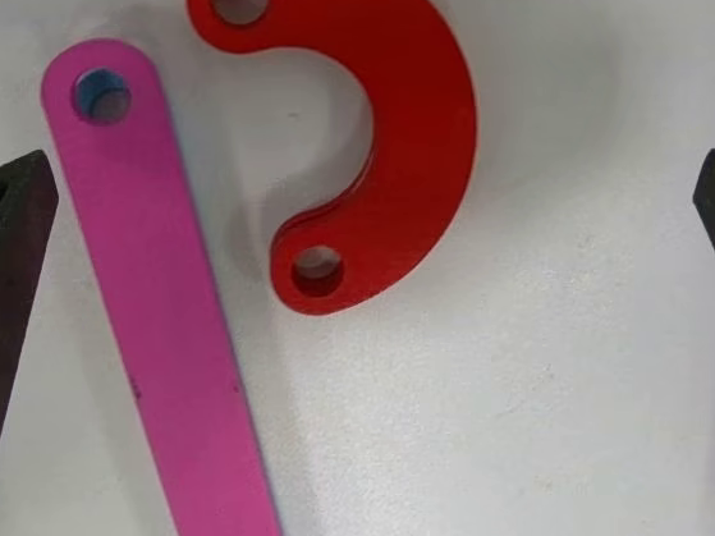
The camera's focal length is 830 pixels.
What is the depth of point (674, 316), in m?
0.17
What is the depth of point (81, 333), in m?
0.16
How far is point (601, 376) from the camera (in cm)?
17.6
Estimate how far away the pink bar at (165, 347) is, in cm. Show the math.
Actual size ≈ 2.0 cm
Opposite edges: (122, 360), (228, 330)
Size in the image = √((228 - 122)² + (360 - 330)²) = 110 px
Distance from the camera = focal length · actual size / size in the image = 830 · 2.0 / 110 = 15.1 cm
